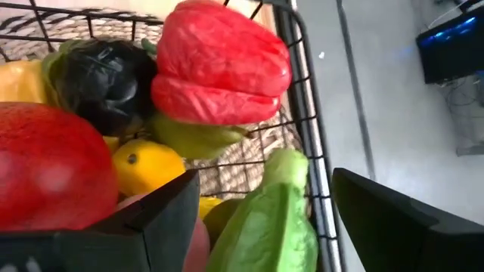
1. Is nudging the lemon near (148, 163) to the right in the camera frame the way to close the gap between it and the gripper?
yes
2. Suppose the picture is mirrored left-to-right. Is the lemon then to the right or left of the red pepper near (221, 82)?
right
